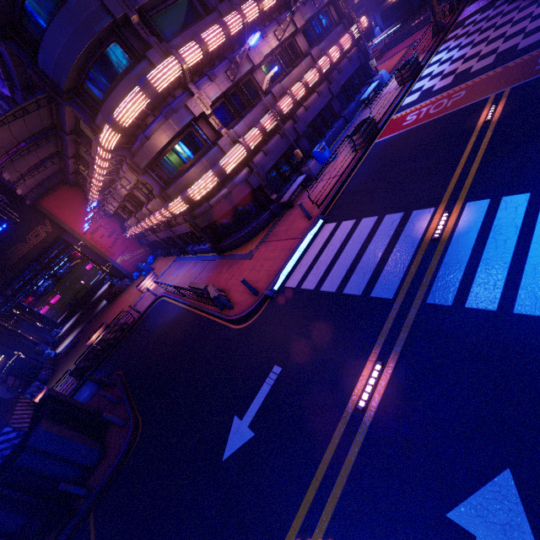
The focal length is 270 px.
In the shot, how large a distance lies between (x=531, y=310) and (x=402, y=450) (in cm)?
371

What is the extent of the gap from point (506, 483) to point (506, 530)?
0.56 m

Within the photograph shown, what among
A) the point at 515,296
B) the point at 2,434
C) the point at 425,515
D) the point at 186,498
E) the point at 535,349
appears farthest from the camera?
the point at 2,434

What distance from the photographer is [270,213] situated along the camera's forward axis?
16828mm

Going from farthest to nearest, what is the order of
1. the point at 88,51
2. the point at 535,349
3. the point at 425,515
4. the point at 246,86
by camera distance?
the point at 246,86 → the point at 88,51 → the point at 535,349 → the point at 425,515

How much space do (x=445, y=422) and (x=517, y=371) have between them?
60.9 inches

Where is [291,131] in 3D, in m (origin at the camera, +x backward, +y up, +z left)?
(-17.66, 9.08, -1.41)

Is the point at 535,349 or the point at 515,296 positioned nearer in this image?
the point at 535,349

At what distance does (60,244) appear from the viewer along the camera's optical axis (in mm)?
34156

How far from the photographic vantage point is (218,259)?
61.1ft

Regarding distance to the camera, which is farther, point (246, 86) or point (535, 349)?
point (246, 86)

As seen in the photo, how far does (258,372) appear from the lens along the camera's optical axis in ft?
29.4

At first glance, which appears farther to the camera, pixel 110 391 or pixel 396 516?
pixel 110 391

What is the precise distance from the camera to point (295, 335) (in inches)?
356

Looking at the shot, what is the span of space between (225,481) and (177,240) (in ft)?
71.2

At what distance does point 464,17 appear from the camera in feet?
69.4

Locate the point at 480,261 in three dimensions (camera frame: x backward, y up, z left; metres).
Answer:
(-6.66, 0.22, -5.20)

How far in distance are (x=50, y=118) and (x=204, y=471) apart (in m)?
20.7

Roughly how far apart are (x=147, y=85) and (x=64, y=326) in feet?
159

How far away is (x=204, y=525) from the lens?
21.6 ft

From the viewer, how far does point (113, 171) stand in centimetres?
1930

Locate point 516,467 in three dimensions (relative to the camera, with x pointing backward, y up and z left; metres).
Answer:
(-4.07, -2.98, -3.72)

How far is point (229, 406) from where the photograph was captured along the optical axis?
28.7 ft
